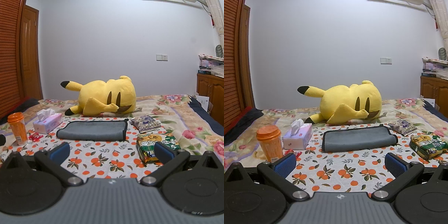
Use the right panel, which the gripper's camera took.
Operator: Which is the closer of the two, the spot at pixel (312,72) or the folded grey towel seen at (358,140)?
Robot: The folded grey towel seen at (358,140).
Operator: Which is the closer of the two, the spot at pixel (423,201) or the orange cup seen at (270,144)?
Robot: The spot at pixel (423,201).
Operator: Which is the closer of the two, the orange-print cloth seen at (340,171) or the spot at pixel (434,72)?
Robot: The orange-print cloth seen at (340,171).
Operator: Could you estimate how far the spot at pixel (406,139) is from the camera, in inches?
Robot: 21 inches.
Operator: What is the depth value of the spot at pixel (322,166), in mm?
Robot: 413 millimeters.
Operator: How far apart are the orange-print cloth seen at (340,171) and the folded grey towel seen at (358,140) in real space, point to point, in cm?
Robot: 19 centimeters.
